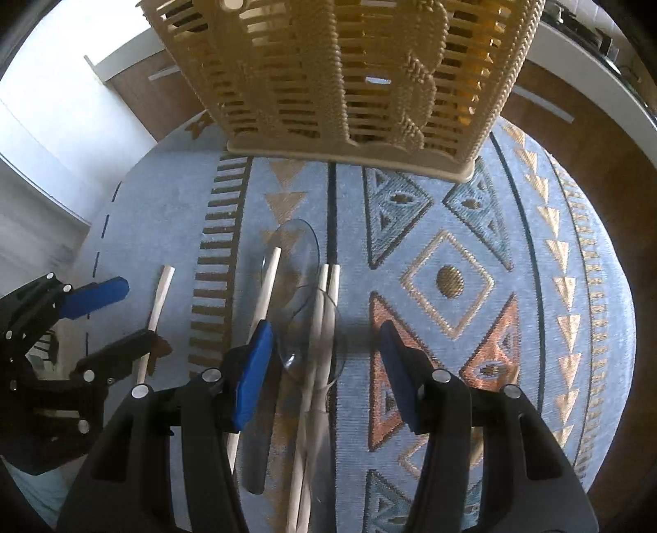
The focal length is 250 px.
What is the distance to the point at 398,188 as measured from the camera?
148 mm

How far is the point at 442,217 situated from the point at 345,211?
0.196 ft

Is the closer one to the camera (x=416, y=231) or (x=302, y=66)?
(x=302, y=66)

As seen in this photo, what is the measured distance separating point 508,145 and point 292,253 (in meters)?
0.191

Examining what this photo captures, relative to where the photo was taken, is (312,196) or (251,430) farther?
(312,196)

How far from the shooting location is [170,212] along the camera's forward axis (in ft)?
0.553

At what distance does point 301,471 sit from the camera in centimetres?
10.6

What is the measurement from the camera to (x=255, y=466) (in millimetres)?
111

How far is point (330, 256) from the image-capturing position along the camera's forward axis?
14.1 centimetres

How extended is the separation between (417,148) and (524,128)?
0.759 feet

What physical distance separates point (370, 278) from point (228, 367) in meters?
0.085

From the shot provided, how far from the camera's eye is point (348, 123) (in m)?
0.125

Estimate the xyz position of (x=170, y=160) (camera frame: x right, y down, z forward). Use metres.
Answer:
(-0.148, -0.101, 0.188)

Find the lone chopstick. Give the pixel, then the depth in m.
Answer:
(162, 291), 0.148 m

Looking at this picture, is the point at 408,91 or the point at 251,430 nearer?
the point at 408,91

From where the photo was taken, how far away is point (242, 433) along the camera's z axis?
0.385ft

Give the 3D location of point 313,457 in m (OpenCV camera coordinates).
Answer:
(-0.008, 0.104, 0.108)

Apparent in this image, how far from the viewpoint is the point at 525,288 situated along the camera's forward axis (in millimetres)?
120
